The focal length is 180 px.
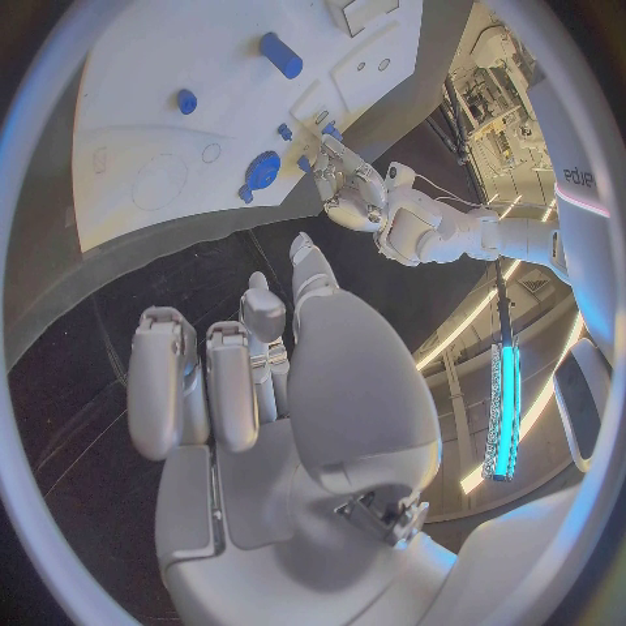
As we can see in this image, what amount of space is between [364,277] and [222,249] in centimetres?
80.9

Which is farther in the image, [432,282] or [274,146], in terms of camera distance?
[432,282]

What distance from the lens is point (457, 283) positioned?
1052 mm

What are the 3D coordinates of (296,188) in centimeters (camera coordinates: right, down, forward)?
(-2.6, -25.1, 40.2)

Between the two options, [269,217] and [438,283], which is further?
[438,283]

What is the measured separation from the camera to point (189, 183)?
0.161m

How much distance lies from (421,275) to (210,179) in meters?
1.248

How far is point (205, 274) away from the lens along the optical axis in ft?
2.465

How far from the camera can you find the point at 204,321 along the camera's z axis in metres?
0.713

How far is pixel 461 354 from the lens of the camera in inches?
100.63

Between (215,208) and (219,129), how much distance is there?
5.36 inches

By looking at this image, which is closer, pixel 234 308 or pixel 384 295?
pixel 234 308

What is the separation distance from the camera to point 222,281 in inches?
31.97

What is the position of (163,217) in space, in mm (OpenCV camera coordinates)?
(-182, -97, 166)

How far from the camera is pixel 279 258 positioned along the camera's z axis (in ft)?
3.298

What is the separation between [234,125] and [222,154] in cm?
4.3

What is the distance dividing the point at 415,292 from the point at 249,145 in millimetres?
1207

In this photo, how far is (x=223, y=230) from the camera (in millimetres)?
326

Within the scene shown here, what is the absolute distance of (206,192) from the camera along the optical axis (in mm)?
198

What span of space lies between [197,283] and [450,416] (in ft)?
10.738

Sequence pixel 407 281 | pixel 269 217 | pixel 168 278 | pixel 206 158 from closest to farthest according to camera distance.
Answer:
pixel 206 158
pixel 269 217
pixel 168 278
pixel 407 281

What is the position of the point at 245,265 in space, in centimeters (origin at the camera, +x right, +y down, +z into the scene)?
(-33.8, -20.9, 92.4)

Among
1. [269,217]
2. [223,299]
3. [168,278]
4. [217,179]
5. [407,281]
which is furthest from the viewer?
[407,281]
